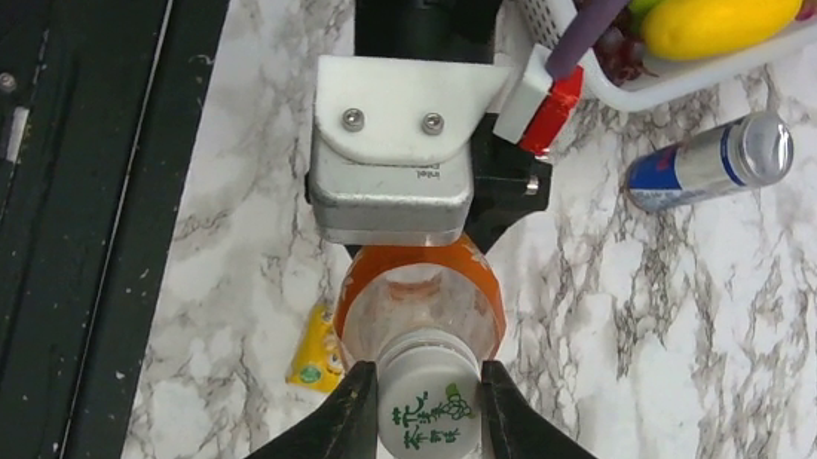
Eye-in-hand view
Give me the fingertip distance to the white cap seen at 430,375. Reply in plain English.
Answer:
I'd put it at 0.4 inches.
